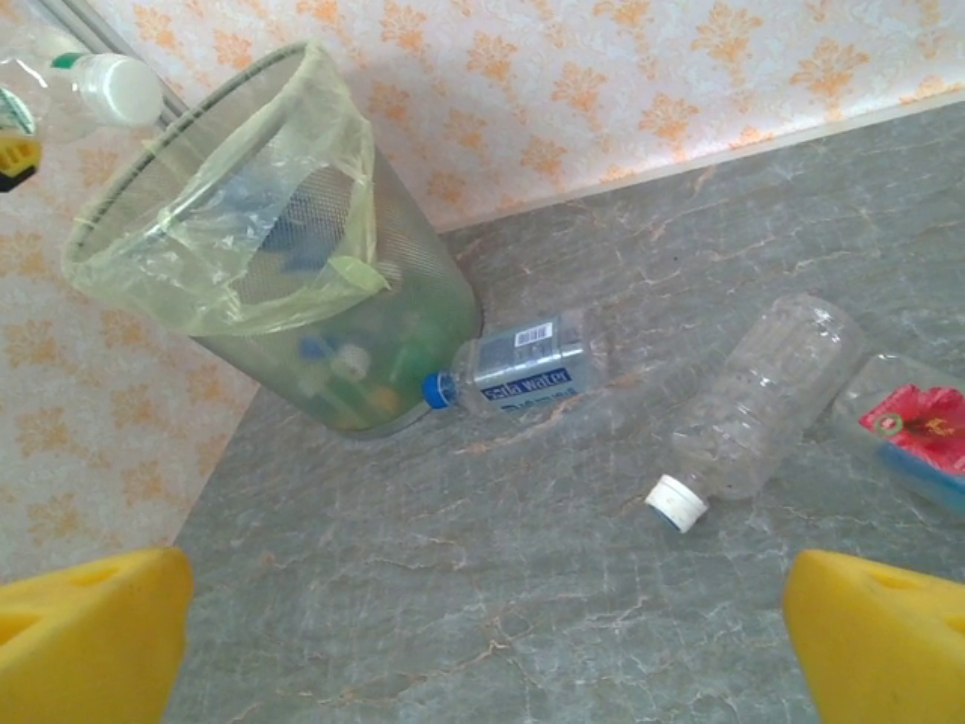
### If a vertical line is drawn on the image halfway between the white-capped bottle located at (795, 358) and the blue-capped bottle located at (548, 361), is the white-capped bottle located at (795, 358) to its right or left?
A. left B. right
B

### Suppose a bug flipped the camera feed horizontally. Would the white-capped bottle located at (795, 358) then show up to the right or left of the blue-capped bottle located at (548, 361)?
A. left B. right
A

